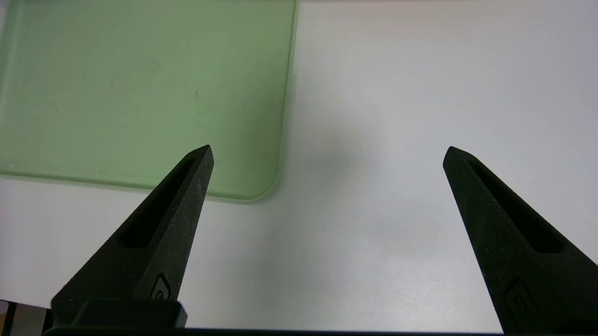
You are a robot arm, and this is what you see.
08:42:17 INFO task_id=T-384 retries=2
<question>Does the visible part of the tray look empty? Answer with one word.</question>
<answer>Yes</answer>
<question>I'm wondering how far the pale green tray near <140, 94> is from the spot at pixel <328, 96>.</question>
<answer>approx. 8.6 inches</answer>
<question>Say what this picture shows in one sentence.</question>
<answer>A pale green tray with nothing visible in it sits on a plain white surface, with two black gripper fingers reaching in from the lower left and right.</answer>
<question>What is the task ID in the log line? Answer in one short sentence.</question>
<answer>The task ID is T-384.</answer>
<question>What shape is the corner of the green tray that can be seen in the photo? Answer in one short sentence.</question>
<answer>The corner of the tray is rounded.</answer>
